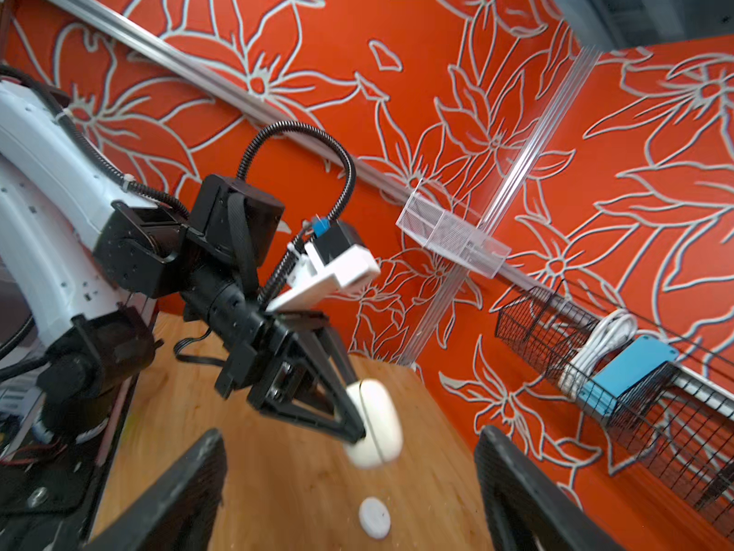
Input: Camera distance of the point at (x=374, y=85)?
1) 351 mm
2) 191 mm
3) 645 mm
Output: 3) 645 mm
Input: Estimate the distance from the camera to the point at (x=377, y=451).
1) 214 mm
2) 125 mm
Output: 1) 214 mm
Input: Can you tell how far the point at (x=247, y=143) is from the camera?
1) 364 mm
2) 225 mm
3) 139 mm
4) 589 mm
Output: 4) 589 mm
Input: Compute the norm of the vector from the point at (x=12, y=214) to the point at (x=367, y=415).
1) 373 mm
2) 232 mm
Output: 1) 373 mm
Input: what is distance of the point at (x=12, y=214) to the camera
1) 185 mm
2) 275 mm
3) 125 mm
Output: 2) 275 mm
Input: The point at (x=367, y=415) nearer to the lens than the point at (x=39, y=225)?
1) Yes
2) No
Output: 1) Yes
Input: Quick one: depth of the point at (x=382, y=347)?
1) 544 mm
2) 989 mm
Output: 2) 989 mm
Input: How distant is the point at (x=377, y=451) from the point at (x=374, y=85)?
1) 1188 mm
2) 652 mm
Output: 2) 652 mm
